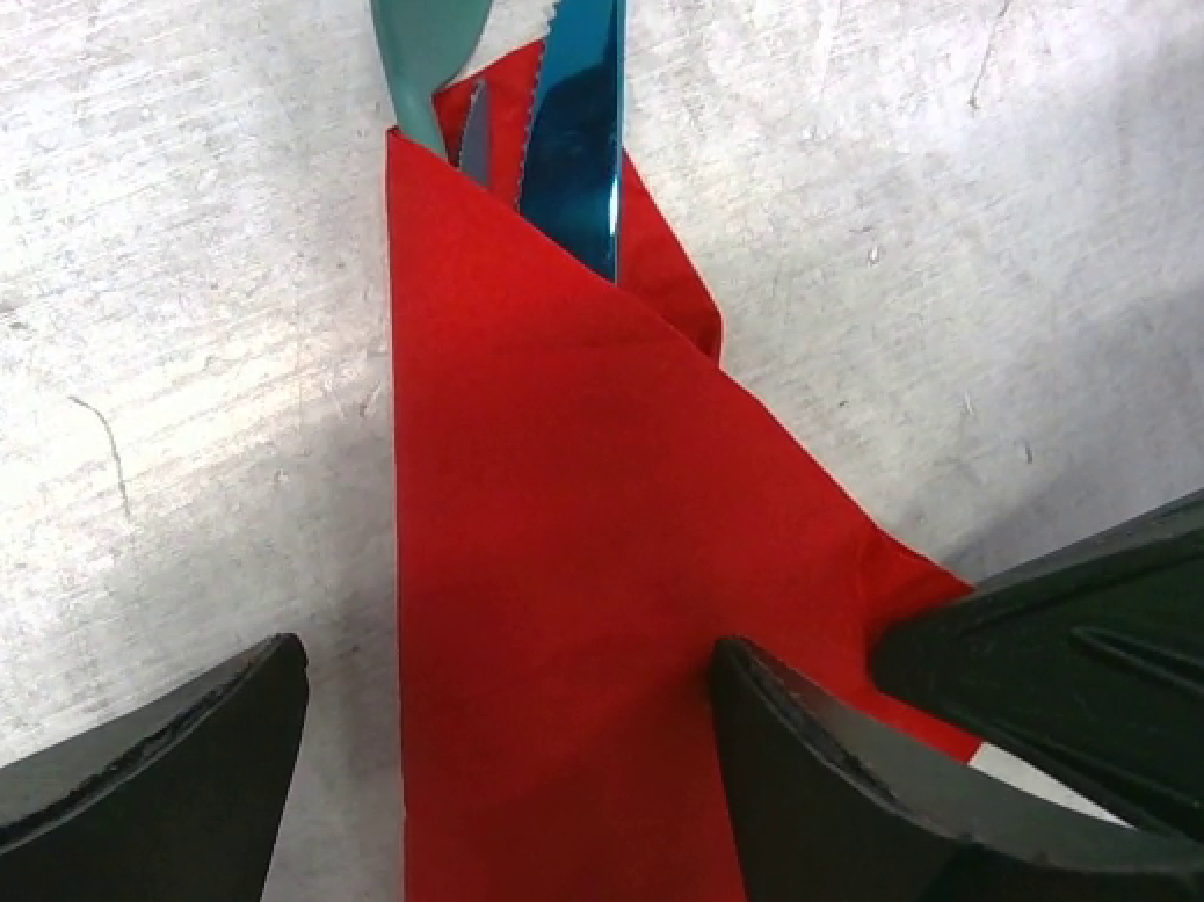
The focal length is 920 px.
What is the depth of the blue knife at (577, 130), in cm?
16.2
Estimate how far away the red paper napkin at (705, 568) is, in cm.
16.8
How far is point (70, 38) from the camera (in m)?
0.138
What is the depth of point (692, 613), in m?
0.160
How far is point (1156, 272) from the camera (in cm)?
18.6
